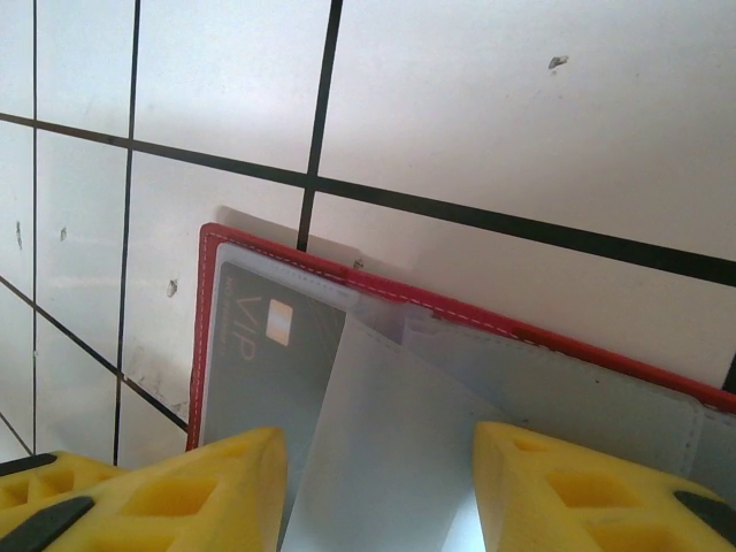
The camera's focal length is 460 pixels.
Next, the distance between point x=231, y=507 and point x=97, y=303.
[A] 9.0cm
[B] 18.2cm
[C] 37.2cm
Answer: [B] 18.2cm
Quick sanity check: point x=93, y=524 more than 10cm out from the camera?
[A] Yes
[B] No
Answer: [B] No
What depth does the camera see point x=93, y=309 at?
[A] 6.8cm
[B] 12.0cm
[C] 21.1cm
Answer: [C] 21.1cm
Let me know the depth of point x=265, y=414.
[A] 13.2cm
[B] 6.5cm
Answer: [A] 13.2cm
Figure out whether point x=229, y=137 or point x=718, y=104 is nearer the camera.
[A] point x=229, y=137
[B] point x=718, y=104
Answer: [B] point x=718, y=104
